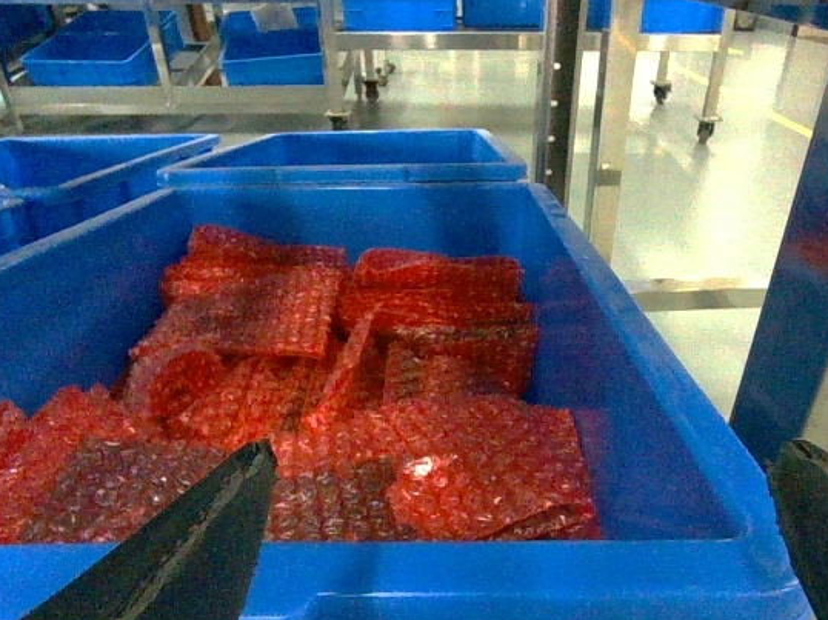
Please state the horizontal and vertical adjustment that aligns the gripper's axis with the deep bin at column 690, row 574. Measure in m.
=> 0.041 to the right, then 0.046 down
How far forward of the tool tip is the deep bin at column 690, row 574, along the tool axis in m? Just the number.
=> 0.014
